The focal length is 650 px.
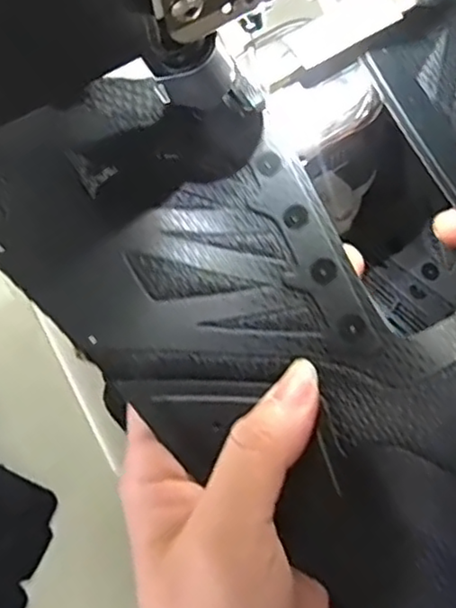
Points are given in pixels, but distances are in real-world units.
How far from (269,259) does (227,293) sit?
0.70 inches

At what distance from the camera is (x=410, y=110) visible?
218 millimetres

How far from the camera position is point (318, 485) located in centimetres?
20.2

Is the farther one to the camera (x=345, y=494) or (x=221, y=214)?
(x=221, y=214)

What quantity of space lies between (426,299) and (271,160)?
0.378 feet

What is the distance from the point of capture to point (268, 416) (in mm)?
197

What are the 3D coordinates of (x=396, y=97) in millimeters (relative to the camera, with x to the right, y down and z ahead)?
(59, -73, 217)

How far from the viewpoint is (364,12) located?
21.5cm

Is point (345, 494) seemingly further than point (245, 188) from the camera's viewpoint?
No

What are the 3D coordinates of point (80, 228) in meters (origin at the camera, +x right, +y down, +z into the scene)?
(-0.046, -0.025, 0.216)

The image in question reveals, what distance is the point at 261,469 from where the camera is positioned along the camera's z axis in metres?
0.190

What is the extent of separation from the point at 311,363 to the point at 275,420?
0.023 metres

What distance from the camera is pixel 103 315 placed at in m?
0.208

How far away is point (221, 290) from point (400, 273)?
112 millimetres

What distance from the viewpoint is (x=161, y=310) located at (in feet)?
0.697

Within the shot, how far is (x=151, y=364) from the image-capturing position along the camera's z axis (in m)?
0.208

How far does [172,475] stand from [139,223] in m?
0.078

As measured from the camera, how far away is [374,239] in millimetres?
296

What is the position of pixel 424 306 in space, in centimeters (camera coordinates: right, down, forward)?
(9.0, 0.1, 29.1)
